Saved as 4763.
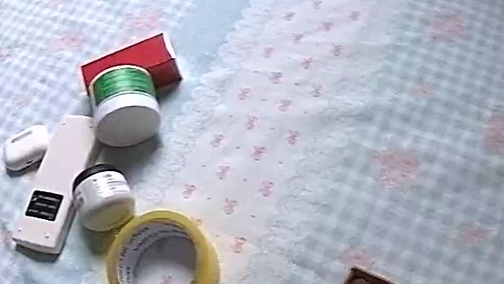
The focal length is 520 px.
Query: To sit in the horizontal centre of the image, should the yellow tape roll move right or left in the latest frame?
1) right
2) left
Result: 1
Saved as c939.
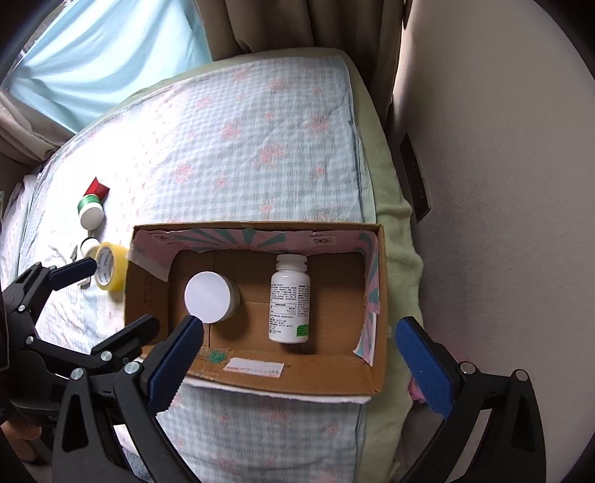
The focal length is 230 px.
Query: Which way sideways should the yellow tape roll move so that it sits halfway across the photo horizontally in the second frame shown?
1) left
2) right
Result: 2
